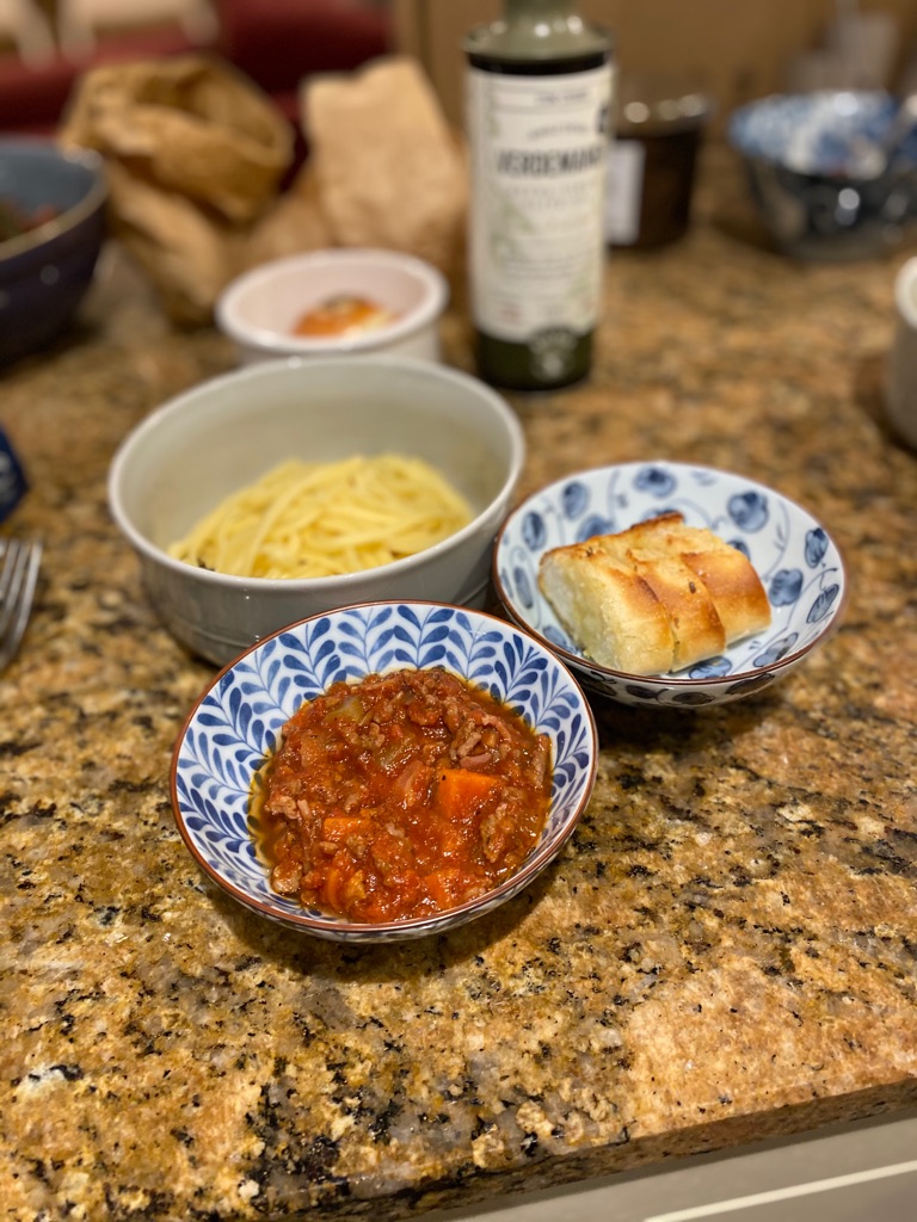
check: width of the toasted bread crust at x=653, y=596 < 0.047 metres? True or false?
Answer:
false
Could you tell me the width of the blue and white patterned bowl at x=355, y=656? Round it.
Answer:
0.14 metres
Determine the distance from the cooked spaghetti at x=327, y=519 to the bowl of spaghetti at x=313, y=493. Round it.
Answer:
0.02 metres
